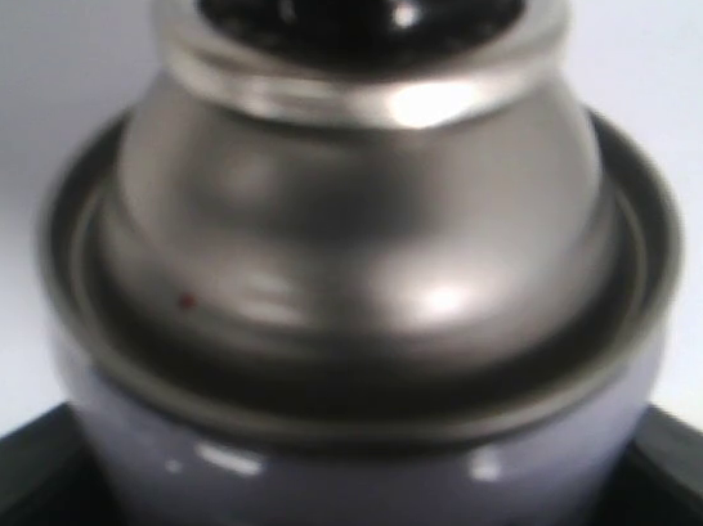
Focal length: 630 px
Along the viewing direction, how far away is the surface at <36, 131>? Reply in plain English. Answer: Around 13.1 cm.
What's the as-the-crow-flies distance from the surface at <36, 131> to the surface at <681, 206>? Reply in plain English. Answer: Estimated: 16.7 cm.
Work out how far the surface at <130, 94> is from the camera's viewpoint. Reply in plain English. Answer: The depth is 13.3 cm.
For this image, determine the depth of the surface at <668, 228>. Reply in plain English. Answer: That's 18.6 cm.
